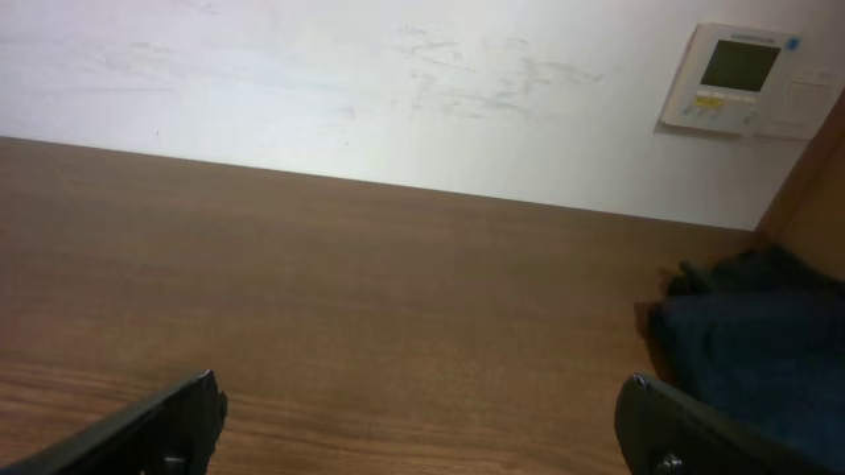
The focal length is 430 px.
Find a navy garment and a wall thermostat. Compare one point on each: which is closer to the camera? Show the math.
Navy garment: pixel (753, 345), depth ~ 36.2 cm
Wall thermostat: pixel (732, 87), depth ~ 53.7 cm
Depths: 36.2 < 53.7
Answer: navy garment
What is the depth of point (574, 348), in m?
0.370
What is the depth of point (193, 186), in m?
0.539
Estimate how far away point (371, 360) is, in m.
0.328
